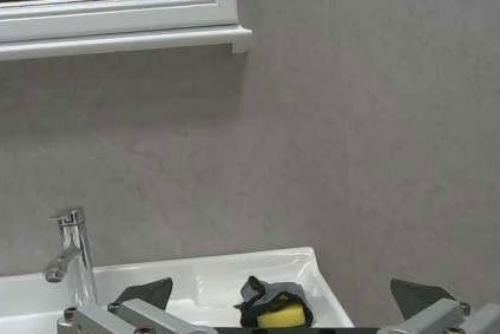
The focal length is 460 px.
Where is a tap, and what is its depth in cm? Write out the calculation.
Position in the image: (70, 226)
Opposite edges: (61, 211), (72, 298)
Apparent size = √((72 − 61)² + (298 − 211)²) = 88 px
Actual size ≈ 15.0 cm
Depth = focal length × actual size / apparent size = 460 × 15.0 / 88 = 78.4 cm
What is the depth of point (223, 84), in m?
0.831
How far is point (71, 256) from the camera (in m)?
0.721
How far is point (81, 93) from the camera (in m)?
0.815
